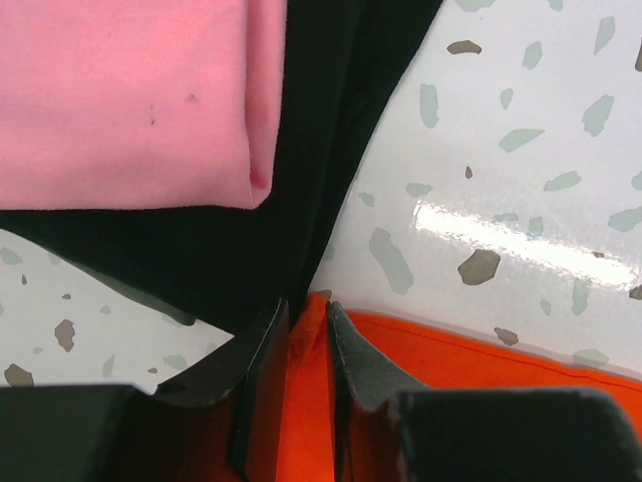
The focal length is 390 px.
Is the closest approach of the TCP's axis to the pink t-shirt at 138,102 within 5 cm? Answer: no
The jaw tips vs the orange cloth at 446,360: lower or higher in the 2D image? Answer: higher
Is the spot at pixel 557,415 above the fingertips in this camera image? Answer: no
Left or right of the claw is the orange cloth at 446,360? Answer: right
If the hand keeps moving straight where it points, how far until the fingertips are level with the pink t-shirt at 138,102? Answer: around 1.2 in
